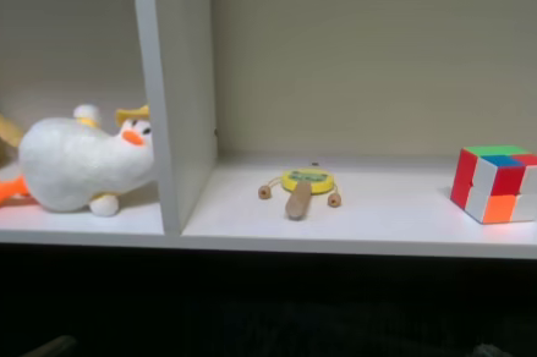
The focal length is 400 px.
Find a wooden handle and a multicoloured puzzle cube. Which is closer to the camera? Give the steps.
Wooden handle: at (300, 193), depth ≈ 34.8 cm
Multicoloured puzzle cube: at (498, 184), depth ≈ 30.8 cm
Comparison: 30.8 < 34.8
Closer: multicoloured puzzle cube
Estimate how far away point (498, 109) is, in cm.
44.0
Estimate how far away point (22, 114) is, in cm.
42.3
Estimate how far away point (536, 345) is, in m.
0.329
